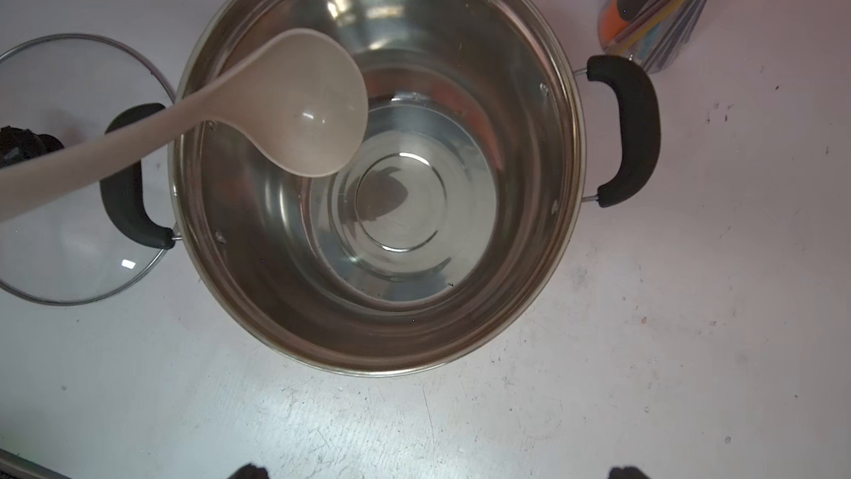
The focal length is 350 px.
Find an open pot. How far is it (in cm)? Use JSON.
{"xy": [265, 284], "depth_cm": 25.6}
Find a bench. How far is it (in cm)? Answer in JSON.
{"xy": [719, 355], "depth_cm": 33.3}
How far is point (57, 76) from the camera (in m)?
0.346
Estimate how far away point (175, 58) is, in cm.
34.5
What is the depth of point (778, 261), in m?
0.333
